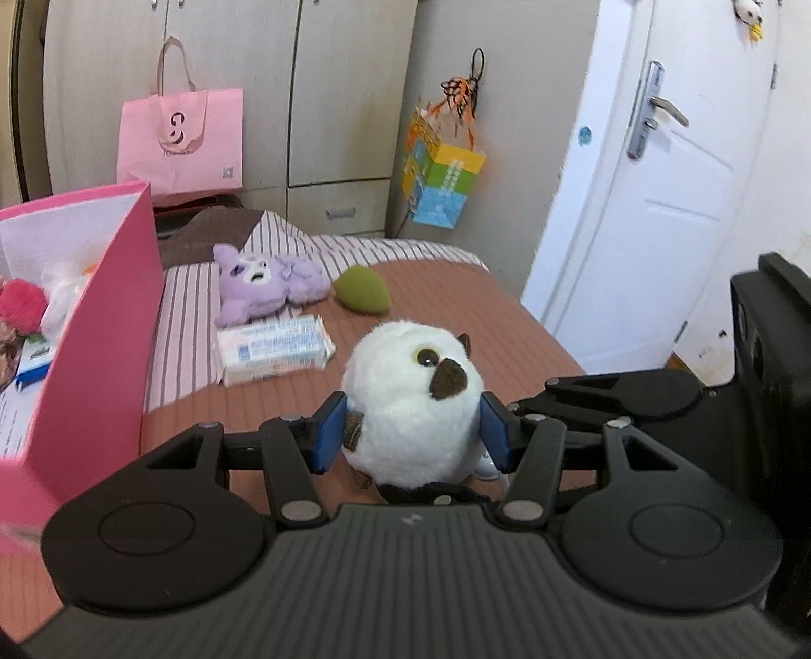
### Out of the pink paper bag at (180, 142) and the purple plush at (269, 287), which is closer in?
From the camera's viewpoint, the closer of the pink paper bag at (180, 142) and the purple plush at (269, 287) is the purple plush.

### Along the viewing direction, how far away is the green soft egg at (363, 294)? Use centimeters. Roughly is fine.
Measured from the camera, the green soft egg at (363, 294) is 33 cm away.

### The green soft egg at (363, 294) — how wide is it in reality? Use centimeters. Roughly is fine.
The green soft egg at (363, 294) measures 5 cm across.

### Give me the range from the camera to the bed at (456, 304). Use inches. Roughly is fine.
The bed at (456, 304) has a depth from the camera of 15 in.

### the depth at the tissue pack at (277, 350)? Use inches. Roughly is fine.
From the viewpoint of this photo, the tissue pack at (277, 350) is 10 in away.

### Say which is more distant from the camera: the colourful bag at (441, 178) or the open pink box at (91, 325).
Between the colourful bag at (441, 178) and the open pink box at (91, 325), the one lying at greater depth is the colourful bag.

